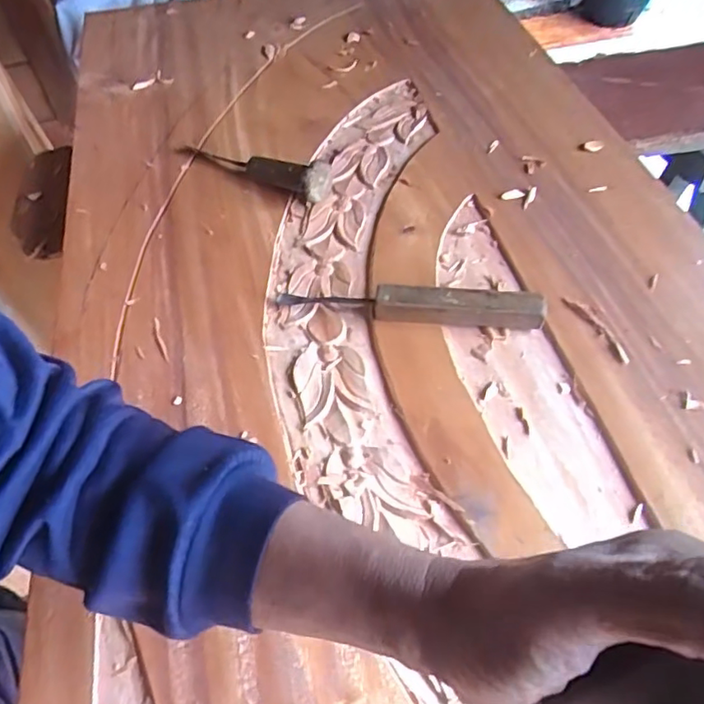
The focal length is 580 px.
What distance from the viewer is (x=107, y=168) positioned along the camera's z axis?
638 millimetres

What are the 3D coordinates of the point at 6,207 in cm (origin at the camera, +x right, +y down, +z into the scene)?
(-49.3, -20.6, 82.6)

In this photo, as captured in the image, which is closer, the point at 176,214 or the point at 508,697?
the point at 508,697

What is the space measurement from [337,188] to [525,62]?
0.33m

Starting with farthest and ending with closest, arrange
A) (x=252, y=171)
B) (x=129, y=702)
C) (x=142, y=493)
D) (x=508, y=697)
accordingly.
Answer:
(x=252, y=171)
(x=129, y=702)
(x=142, y=493)
(x=508, y=697)

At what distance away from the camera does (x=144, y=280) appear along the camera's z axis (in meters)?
0.53

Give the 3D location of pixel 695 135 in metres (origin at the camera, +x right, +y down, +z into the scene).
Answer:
(0.392, -0.248, 0.662)

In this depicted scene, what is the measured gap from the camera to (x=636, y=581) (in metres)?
0.15

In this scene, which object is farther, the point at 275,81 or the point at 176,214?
the point at 275,81

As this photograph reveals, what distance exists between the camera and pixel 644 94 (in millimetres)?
713

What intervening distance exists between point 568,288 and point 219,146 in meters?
0.40

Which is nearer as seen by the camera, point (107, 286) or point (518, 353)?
point (518, 353)

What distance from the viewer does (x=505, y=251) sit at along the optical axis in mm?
543

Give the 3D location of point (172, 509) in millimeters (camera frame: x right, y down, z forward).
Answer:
(-74, 65, 239)

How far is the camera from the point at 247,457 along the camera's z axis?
280 millimetres

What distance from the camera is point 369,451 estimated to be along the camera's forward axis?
1.395 feet

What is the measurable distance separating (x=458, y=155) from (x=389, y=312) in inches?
9.19

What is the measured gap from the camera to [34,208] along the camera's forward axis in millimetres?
654

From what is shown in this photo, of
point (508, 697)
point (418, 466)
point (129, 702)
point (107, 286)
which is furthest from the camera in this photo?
point (107, 286)

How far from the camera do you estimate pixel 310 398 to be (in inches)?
17.88

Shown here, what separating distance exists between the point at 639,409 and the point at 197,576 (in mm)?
341

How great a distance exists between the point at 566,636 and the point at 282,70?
2.443ft

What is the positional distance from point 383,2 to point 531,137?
38.5 centimetres
